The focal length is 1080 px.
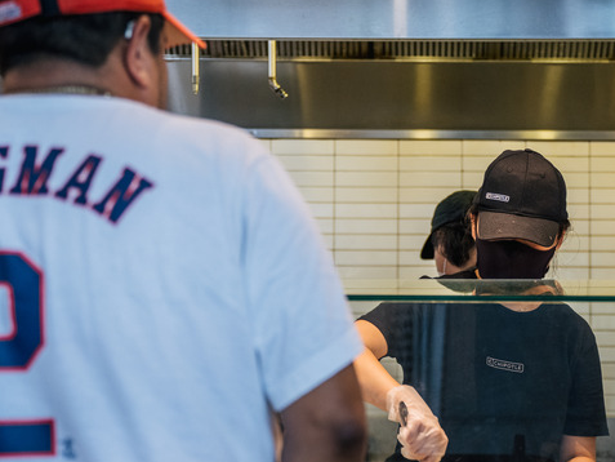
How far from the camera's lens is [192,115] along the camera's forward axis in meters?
4.26

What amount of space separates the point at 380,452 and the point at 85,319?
1.09m

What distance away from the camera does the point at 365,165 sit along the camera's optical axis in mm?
4588

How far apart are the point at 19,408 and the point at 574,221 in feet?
12.6

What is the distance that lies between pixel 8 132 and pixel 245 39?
2.54 metres

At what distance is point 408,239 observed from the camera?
456 centimetres

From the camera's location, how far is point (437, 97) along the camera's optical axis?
4149 mm

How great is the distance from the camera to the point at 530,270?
89.1 inches

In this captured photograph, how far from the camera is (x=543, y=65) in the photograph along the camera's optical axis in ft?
12.4

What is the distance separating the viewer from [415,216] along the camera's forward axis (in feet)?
15.0

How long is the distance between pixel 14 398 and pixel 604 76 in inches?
129

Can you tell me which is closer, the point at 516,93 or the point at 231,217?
the point at 231,217

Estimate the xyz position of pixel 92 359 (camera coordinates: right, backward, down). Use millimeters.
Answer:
(-190, -959, 113)

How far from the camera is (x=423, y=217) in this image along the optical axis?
15.0 ft

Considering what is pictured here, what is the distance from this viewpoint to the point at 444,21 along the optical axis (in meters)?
3.43

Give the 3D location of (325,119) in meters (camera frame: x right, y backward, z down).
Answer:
(0.07, -4.42, -0.46)

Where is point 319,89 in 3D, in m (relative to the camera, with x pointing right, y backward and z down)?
(0.04, -4.10, -0.54)

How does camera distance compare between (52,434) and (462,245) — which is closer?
(52,434)

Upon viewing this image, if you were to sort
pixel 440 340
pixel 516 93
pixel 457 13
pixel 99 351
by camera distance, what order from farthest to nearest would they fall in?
1. pixel 516 93
2. pixel 457 13
3. pixel 440 340
4. pixel 99 351

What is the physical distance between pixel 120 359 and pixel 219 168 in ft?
0.63

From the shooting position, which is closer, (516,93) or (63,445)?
(63,445)

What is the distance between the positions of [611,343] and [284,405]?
1031mm

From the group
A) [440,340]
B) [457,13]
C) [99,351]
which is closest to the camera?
[99,351]
